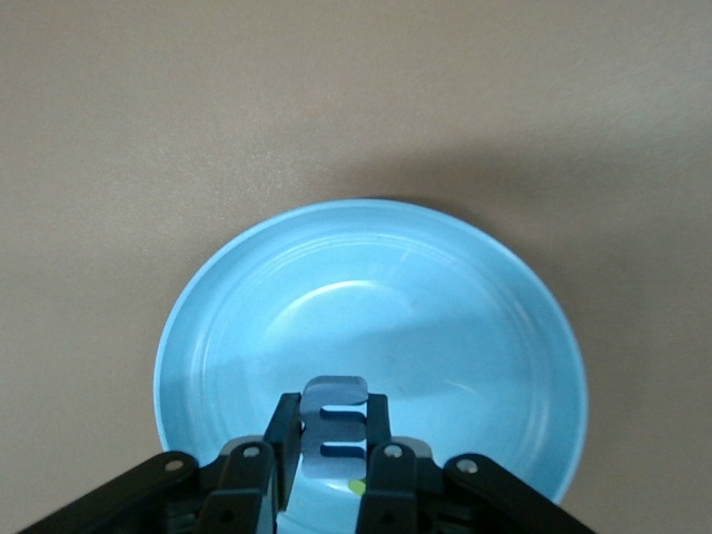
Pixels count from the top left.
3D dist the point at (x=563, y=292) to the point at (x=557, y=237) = 0.027 metres
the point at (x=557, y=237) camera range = 0.202 metres
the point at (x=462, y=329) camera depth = 0.207 metres
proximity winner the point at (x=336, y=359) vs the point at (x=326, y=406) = the point at (x=326, y=406)
